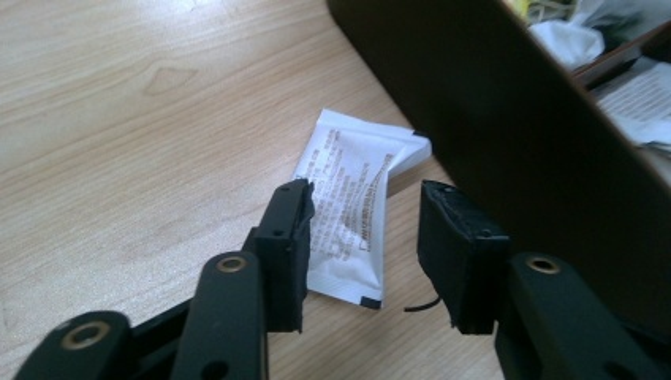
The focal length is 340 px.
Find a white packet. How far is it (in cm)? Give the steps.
Position in the image: (360, 152)
Opposite edges: (320, 292), (375, 124)
Size in the image = √((375 − 320)² + (292 − 124)²) = 177 px
True size ≈ 6.3 cm
Depth = focal length × true size / size in the image = 340 × 6.3 / 177 = 12.1 cm
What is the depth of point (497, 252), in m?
0.070
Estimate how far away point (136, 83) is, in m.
0.132
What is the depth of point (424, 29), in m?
0.115
